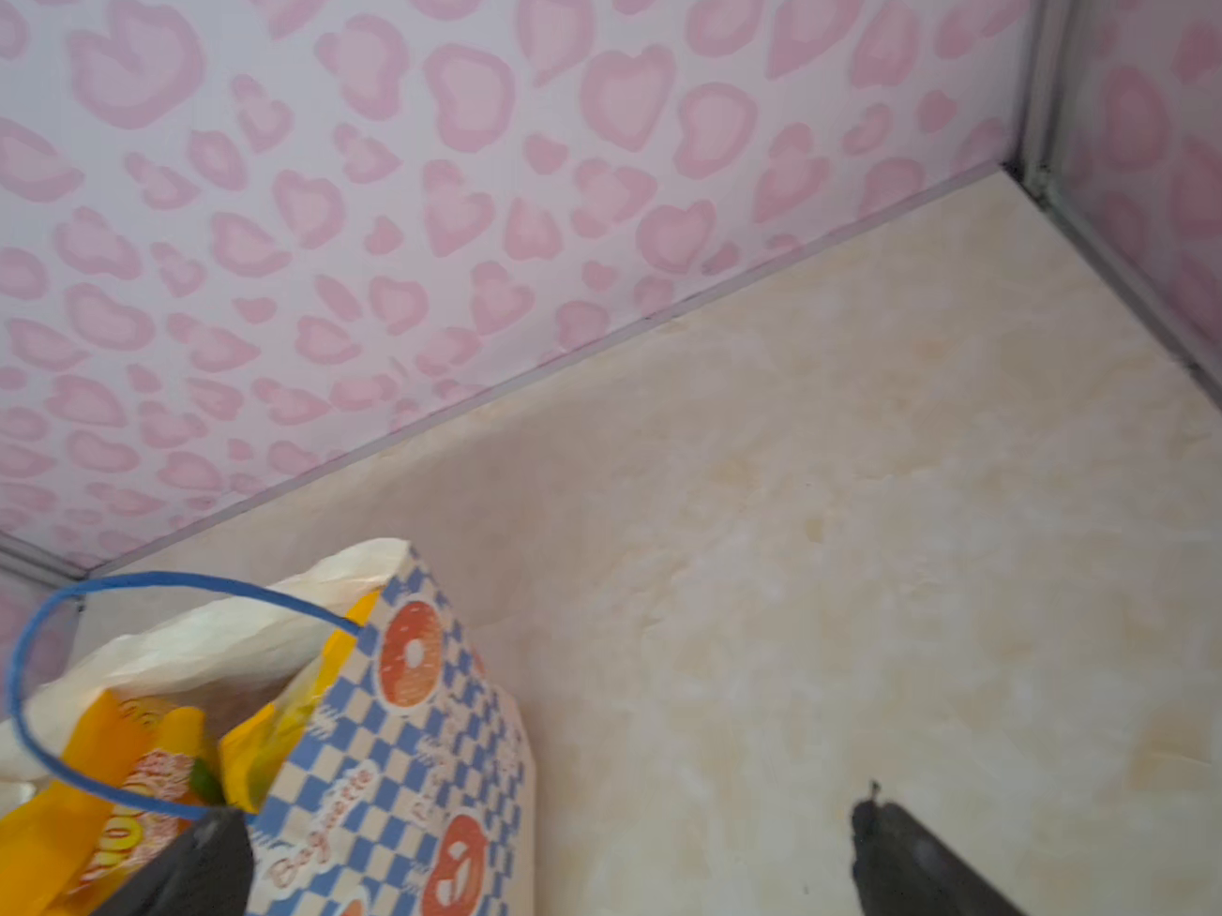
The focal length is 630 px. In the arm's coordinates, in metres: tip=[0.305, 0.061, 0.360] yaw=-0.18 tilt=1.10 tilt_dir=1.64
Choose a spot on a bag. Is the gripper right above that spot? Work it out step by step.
Bag: pixel (390, 797)
Going straight down, the gripper lands at: (807, 894)
Gap right in the image ≈ -0.147 m
Gap up in the image ≈ 0.034 m
Image right, in the arm's axes = (cos(yaw), sin(yaw)) = (cos(-0.18), sin(-0.18)) = (0.984, -0.179)
Image up, in the arm's axes = (-sin(yaw), cos(yaw)) = (0.179, 0.984)
Move = gap right * image right + gap up * image up = -0.147 * (0.984, -0.179) + 0.034 * (0.179, 0.984) = (-0.139, 0.060) m
New position = tip + move = (0.305, 0.061) + (-0.139, 0.060) = (0.166, 0.121) m
Distance to move = sqrt((-0.139)^2 + 0.060^2) = 0.151 m
Lined up (within 0.02 m)? 0.151 >= 0.02, so no
